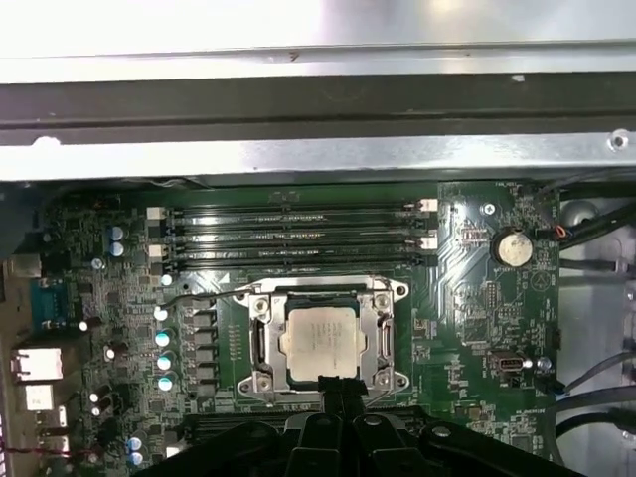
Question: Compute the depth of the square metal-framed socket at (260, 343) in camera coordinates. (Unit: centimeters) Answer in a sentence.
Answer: The depth of the square metal-framed socket at (260, 343) is 23.1 cm.

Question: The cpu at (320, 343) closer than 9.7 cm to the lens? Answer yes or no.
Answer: No.

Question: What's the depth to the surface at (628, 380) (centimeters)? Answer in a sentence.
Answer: The surface at (628, 380) has a depth from the camera of 26.0 cm.

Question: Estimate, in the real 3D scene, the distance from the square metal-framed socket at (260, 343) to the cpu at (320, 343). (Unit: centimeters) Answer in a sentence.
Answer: The real-world distance between the square metal-framed socket at (260, 343) and the cpu at (320, 343) is approximately 3.5 cm.

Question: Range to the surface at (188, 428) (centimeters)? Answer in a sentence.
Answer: The distance between the lens and the surface at (188, 428) is 23.2 cm.

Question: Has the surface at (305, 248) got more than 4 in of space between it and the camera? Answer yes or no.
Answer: Yes.

